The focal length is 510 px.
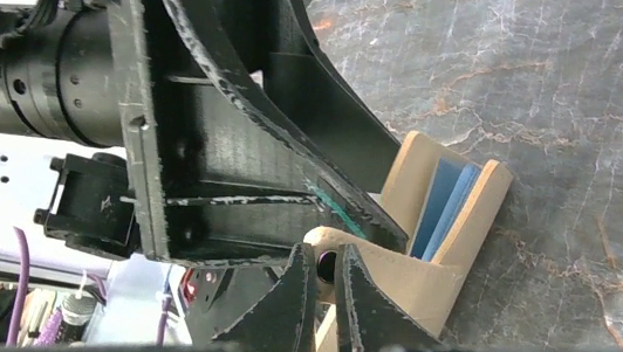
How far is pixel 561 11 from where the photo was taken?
0.797 ft

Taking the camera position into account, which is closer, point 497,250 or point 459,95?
point 497,250

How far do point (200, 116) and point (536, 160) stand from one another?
0.503 feet

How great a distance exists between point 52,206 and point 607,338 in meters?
0.410

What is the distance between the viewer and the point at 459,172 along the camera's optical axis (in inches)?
7.00

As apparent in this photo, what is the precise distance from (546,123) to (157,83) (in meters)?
0.173

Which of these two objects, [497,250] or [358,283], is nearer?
[358,283]

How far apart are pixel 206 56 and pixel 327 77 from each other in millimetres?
85

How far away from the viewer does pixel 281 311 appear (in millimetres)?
91

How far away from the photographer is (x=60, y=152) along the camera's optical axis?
45.3 cm

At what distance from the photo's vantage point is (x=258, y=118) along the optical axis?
0.507 ft

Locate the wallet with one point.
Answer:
(478,212)

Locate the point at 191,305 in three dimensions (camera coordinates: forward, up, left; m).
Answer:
(0.500, -0.129, 0.118)

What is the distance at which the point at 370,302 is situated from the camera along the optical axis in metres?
0.095

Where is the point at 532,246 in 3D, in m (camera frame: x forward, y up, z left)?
(0.216, -0.031, -0.097)

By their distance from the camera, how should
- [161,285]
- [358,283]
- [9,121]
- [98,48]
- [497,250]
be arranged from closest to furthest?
1. [358,283]
2. [98,48]
3. [9,121]
4. [497,250]
5. [161,285]

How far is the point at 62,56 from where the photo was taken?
0.193 m

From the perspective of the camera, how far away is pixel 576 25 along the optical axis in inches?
9.17
